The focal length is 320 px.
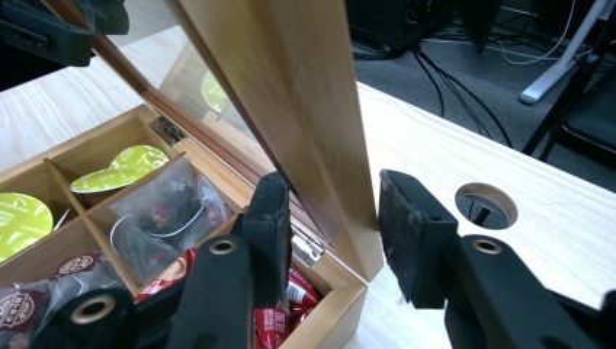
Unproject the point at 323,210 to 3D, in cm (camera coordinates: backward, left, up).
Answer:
(-9.1, -0.5, -1.0)

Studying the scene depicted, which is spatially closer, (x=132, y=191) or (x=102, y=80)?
(x=132, y=191)

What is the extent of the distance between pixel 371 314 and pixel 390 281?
0.093 ft

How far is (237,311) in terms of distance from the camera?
0.170ft

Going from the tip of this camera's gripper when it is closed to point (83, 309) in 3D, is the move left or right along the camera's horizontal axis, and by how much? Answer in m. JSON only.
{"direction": "left", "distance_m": 0.048}

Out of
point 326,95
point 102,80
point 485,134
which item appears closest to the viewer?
point 326,95

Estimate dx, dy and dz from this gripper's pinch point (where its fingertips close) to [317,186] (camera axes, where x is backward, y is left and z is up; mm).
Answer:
(31, 6, 3)

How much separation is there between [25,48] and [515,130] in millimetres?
1483

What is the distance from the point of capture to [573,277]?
0.227m

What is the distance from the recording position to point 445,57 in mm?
1664

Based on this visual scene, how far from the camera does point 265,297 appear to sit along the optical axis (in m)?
0.077

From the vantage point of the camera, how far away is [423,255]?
0.074 meters

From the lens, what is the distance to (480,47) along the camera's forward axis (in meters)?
1.437

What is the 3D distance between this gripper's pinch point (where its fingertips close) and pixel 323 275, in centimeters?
6.2

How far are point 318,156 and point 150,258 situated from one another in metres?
0.151

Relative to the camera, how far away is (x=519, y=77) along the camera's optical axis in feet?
4.952

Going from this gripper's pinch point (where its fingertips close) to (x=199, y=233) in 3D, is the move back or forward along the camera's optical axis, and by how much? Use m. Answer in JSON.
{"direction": "forward", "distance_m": 0.082}

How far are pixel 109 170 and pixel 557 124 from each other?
858 millimetres

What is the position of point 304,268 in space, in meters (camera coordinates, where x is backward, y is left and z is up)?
(-0.163, 0.002, -0.049)

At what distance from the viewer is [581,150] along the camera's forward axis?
672 millimetres

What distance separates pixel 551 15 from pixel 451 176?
196.5 cm

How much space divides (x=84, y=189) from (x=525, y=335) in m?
0.229

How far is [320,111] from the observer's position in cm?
6.3

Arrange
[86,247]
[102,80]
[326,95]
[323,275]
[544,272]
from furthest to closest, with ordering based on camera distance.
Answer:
[102,80] → [544,272] → [86,247] → [323,275] → [326,95]

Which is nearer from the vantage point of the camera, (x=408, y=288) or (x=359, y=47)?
(x=408, y=288)

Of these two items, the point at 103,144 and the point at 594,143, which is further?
the point at 594,143

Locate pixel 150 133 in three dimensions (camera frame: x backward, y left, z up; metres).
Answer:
(-0.248, 0.124, 0.032)
